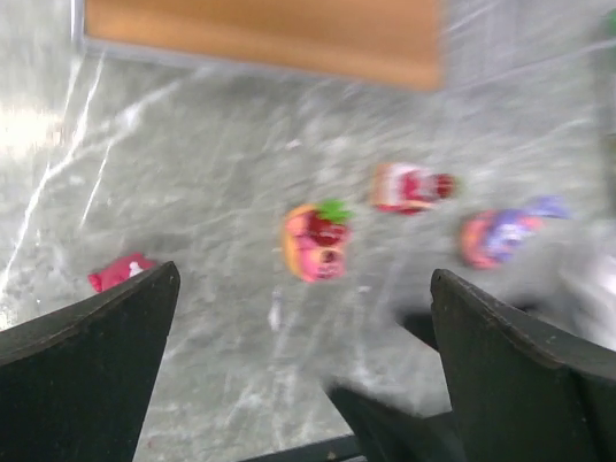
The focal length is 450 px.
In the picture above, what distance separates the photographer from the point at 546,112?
503mm

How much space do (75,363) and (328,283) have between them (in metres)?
0.303

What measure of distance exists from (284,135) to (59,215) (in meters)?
0.170

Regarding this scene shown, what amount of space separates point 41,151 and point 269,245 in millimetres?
168

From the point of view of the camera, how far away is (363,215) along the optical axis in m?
0.399

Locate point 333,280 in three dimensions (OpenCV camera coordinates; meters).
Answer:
(0.023, 0.043, 0.390)

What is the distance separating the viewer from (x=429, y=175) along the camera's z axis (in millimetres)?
358

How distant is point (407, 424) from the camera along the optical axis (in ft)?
0.722

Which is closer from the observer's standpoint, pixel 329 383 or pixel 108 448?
pixel 108 448

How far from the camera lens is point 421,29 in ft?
1.297

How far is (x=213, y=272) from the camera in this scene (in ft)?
1.119

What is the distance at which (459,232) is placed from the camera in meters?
0.453

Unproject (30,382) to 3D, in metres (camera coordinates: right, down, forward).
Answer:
(-0.047, 0.026, 0.078)

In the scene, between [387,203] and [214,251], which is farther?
[387,203]

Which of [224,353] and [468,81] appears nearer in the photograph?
[224,353]

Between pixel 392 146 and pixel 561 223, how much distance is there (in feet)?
0.879

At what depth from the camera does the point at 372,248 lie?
40.6 centimetres

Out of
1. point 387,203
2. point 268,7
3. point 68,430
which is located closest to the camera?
point 68,430

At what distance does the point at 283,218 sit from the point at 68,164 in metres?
0.156

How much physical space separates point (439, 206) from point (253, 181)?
7.63 inches

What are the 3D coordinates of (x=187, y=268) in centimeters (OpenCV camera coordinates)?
(-8.8, 2.7, 33.2)

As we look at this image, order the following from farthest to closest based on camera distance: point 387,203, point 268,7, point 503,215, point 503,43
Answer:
point 503,43
point 503,215
point 387,203
point 268,7

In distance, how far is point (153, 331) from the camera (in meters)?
0.132
